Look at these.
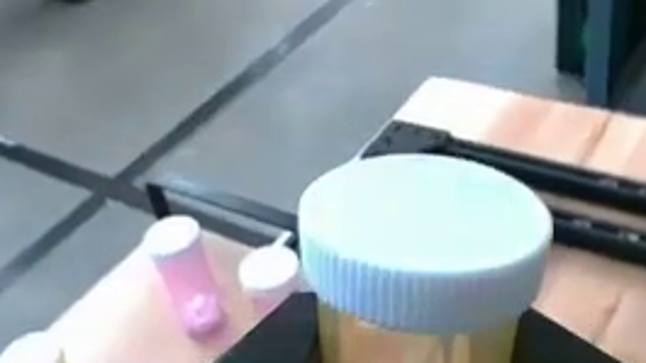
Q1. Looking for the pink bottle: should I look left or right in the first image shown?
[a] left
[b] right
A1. [a]

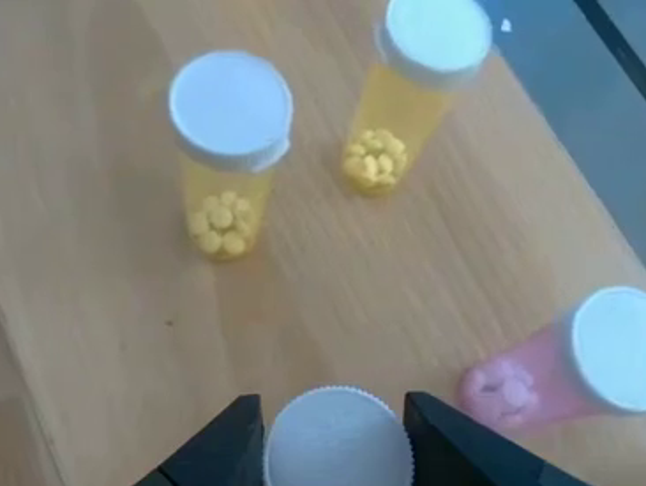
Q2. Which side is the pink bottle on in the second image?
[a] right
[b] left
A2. [a]

